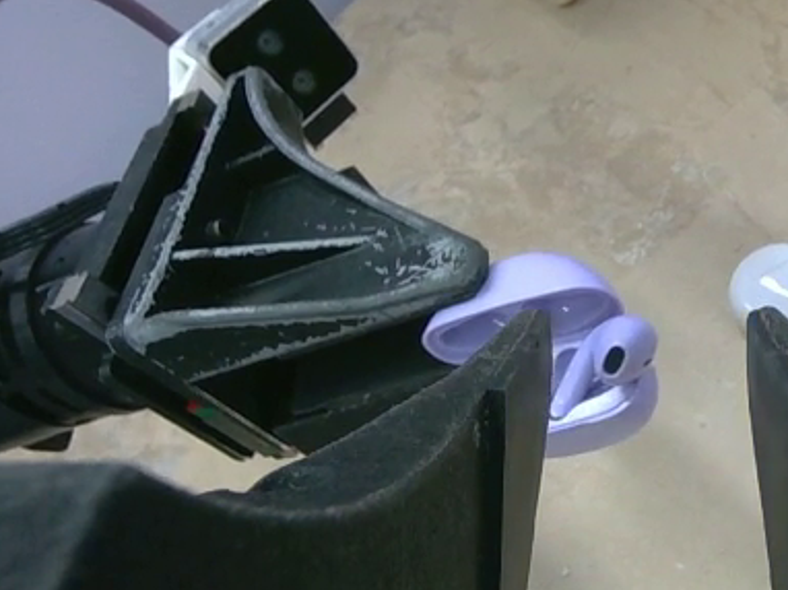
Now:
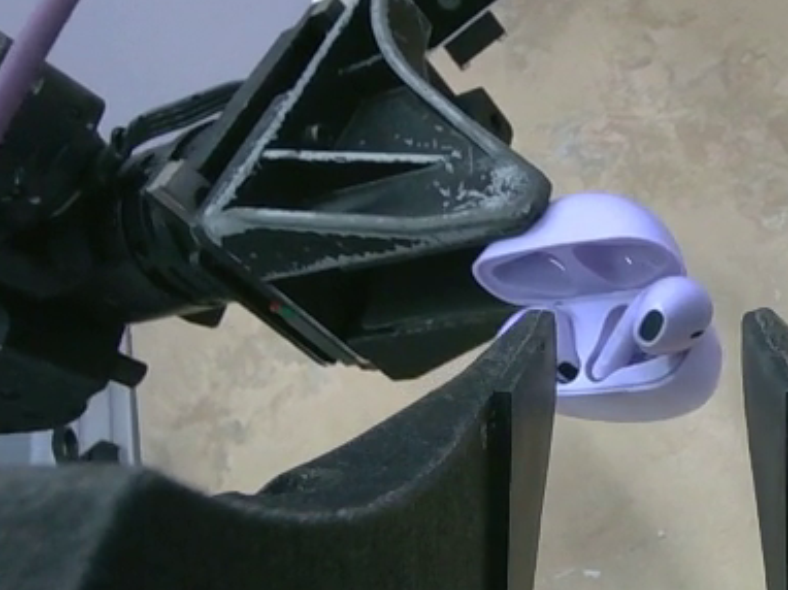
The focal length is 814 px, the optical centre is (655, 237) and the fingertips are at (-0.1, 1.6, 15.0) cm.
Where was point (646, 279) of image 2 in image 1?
[582, 323]
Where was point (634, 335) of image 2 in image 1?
[596, 370]
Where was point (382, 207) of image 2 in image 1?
[317, 292]
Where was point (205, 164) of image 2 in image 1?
[103, 273]
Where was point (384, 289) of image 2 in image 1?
[312, 373]
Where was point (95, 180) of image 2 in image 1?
out of view
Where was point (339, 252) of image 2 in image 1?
[279, 341]
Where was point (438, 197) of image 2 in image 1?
[375, 275]
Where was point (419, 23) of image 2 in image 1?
[292, 111]
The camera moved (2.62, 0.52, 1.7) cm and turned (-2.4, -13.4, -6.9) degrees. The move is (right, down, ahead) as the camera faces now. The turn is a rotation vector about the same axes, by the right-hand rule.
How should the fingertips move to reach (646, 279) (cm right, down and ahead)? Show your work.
In image 1: (582, 323)
Lens distortion: small
With the camera's turn undone = (582, 323) rotated by (2.4, 13.4, 6.9) degrees = (765, 291)
Disparity in x = 765 − 646 = 119 px
Pixels from centre = 765 − 655 = 110 px
Depth = (focal length × move right − pixels from centre × move ahead) / disparity = (814 × 2.62 − 110 × 1.7) / 119 = (2132.68 − 187) / 119 = 1945.68 / 119 = 16.4 cm
Right of the camera = (x − centre x) × depth / focal length = (646 − 655) × 16.4 / 814 = -0.2 cm
Down from the camera = (y − centre y) × depth / focal length = (279 − 237) × 16.4 / 814 = 0.8 cm
From the fingertips = (right, down, depth) − fingertips = (-0.2, 0.8, 16.4) − (-0.1, 1.6, 15.0) = (-0.1, -0.8, 1.4) cm
Between the fingers? maybe
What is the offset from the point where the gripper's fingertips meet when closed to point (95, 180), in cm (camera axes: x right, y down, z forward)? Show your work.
In image 1: out of view, so can't triangulate
Depth ≈ 24.1 cm
Right of the camera ≈ -16.8 cm
Down from the camera ≈ -1.7 cm
From the fingertips = (right, down, depth) − fingertips = (-16.8, -1.7, 24.1) − (-0.1, 1.6, 15.0) = (-16.7, -3.3, 9.1) cm
Between the fingers? no
